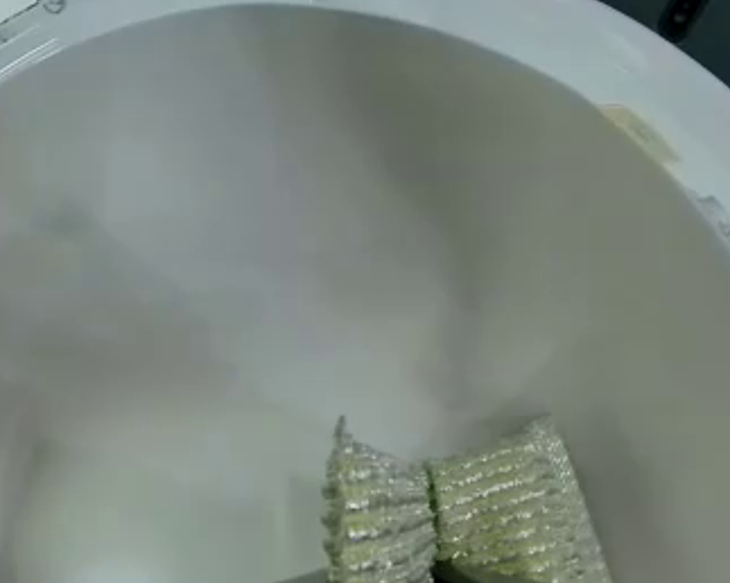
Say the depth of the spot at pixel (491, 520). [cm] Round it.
8 cm
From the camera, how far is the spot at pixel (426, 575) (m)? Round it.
0.07 m
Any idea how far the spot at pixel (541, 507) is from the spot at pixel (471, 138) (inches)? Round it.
5 in
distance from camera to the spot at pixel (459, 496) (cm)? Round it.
9 cm
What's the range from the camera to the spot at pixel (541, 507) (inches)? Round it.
3 in
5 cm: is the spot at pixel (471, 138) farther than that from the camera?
yes
